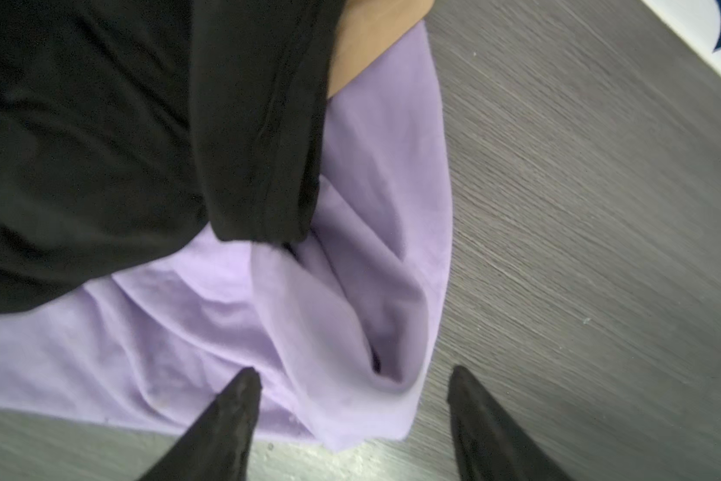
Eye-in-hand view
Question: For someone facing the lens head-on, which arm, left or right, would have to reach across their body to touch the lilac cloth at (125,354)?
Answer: left

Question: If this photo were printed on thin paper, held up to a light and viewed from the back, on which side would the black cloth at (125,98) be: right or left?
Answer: right

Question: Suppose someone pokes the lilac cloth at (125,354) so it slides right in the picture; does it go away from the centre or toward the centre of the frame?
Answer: toward the centre

